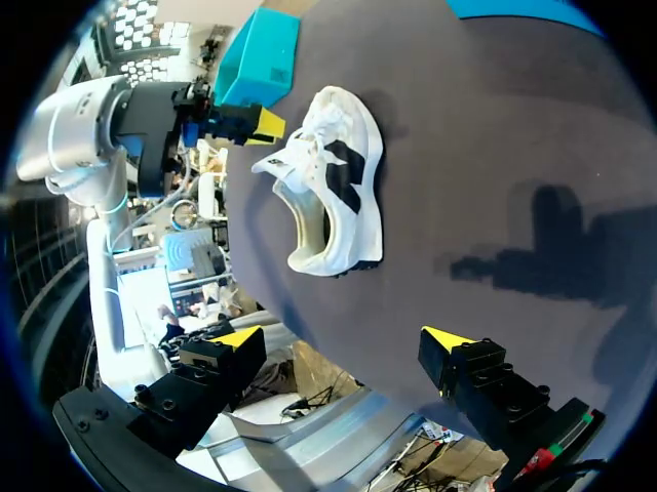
Between the point at [358, 77] and the point at [344, 314], the more distant from the lens is the point at [344, 314].
In the comparison between the point at [346, 174] and the point at [487, 360], the closer to the camera is the point at [487, 360].
Measured from the camera, the closer of the point at [381, 109] and the point at [224, 154] is the point at [381, 109].
The estimated distance from the point at [381, 109] to the point at [487, 360] is 318 mm.
A straight line from the point at [519, 232] to the point at [358, 77] would be 329 mm long.
